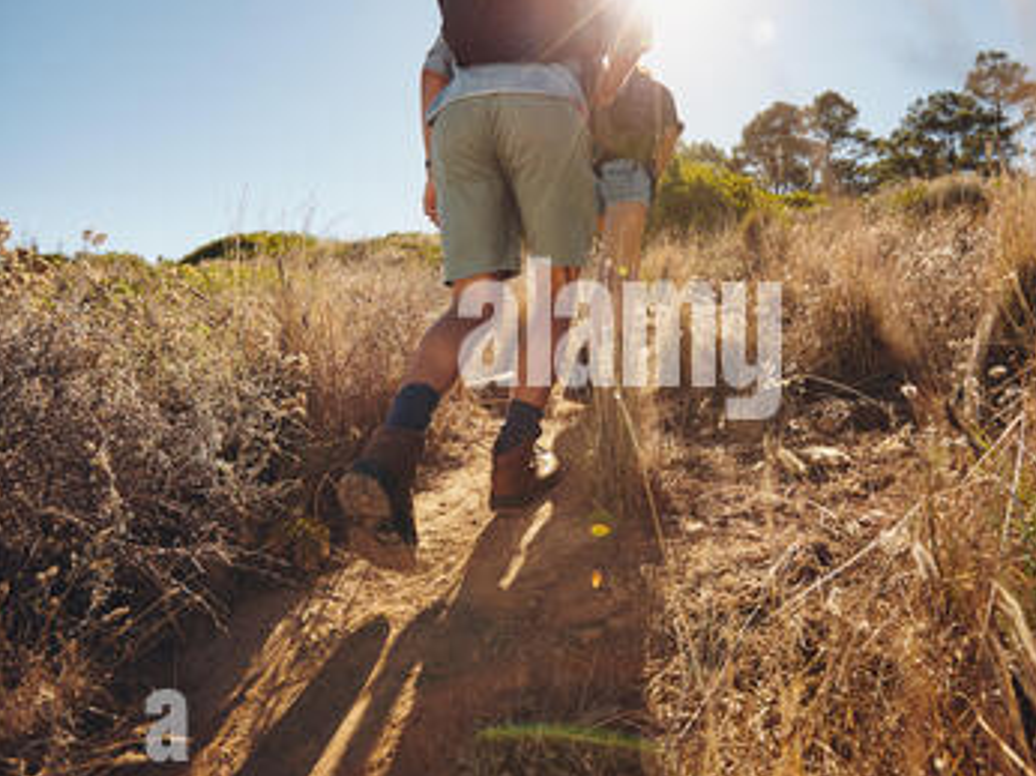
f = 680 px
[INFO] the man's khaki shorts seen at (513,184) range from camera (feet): 5.2
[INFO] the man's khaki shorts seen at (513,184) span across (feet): 1.4
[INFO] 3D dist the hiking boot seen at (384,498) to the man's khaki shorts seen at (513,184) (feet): 2.5
